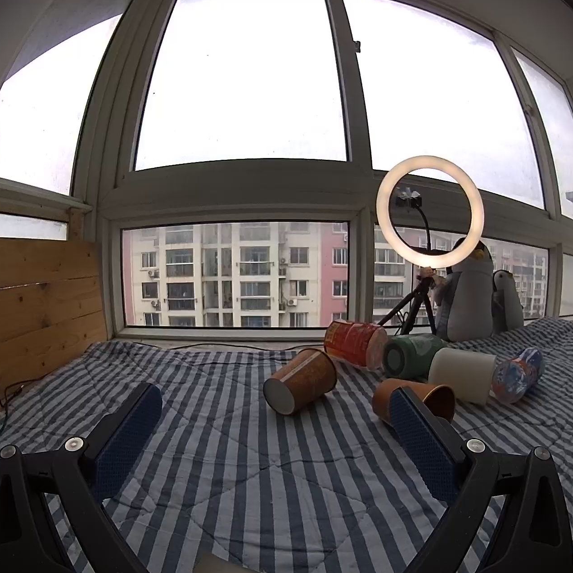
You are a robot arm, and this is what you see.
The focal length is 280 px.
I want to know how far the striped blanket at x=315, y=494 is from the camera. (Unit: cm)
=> 19.6 centimetres
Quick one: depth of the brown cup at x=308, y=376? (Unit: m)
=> 0.343 metres
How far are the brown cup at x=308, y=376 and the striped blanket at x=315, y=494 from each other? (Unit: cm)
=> 16.3 centimetres
